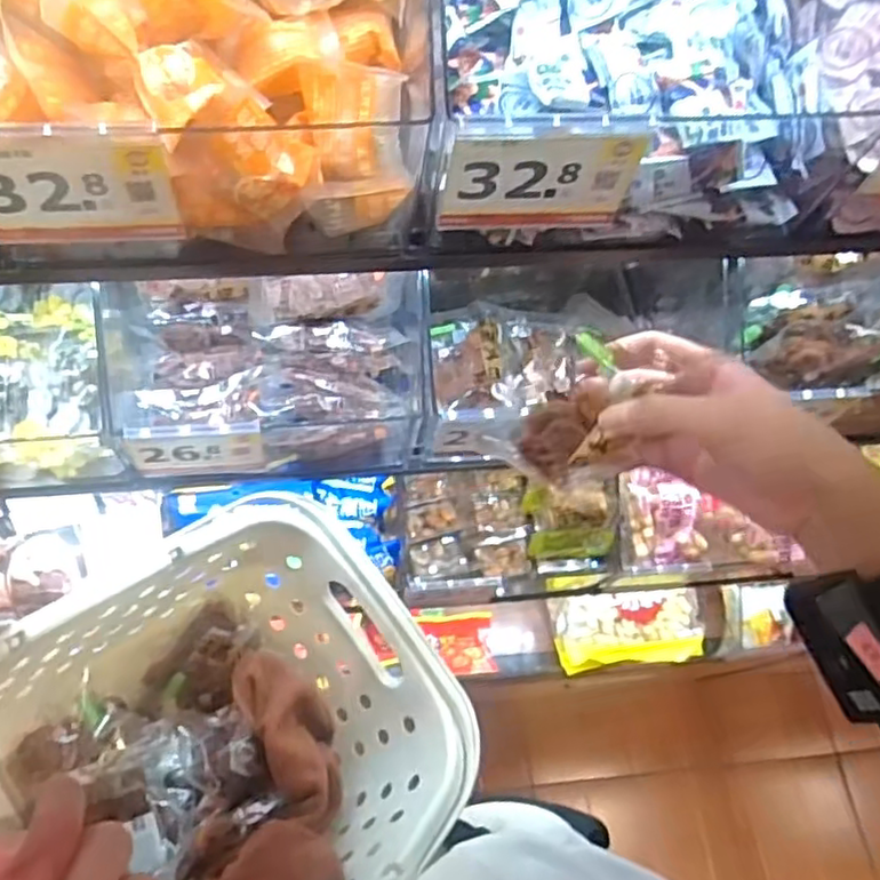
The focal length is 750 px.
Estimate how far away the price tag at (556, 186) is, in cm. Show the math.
Endpoints: (444, 180), (636, 176)
Physical size ≈ 9.4 cm
Size in pixels = √((636 - 444)² + (180 - 176)²) = 192 px
Depth = focal length · physical size / size in pixels = 750 · 9.4 / 192 = 36.7 cm
